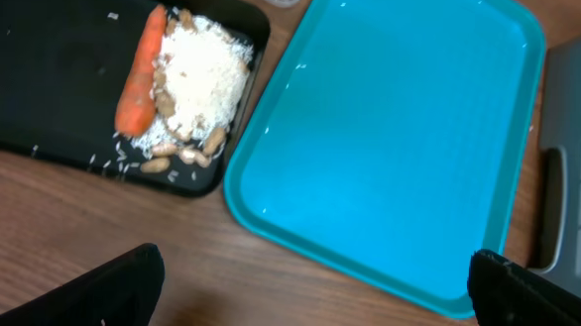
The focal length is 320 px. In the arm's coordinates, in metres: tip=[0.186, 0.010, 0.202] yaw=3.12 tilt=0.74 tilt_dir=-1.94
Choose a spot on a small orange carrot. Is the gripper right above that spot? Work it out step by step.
Small orange carrot: at (140, 73)
Where the gripper would land: (246, 235)
Error right in the image ≈ -0.099 m
Error up in the image ≈ 0.133 m
Image right, in the arm's axes = (cos(yaw), sin(yaw)) = (cos(3.12), sin(3.12)) = (-1.000, 0.022)
Image up, in the arm's axes = (-sin(yaw), cos(yaw)) = (-0.022, -1.000)
Move = error right * image right + error up * image up = -0.099 * (-1.000, 0.022) + 0.133 * (-0.022, -1.000) = (0.096, -0.135) m
New position = tip + move = (0.186, 0.010) + (0.096, -0.135) = (0.282, -0.125) m
Length of the move = sqrt(0.096^2 + (-0.135)^2) = 0.166 m
Lined up (within 0.02 m)? 0.166 >= 0.02, so no
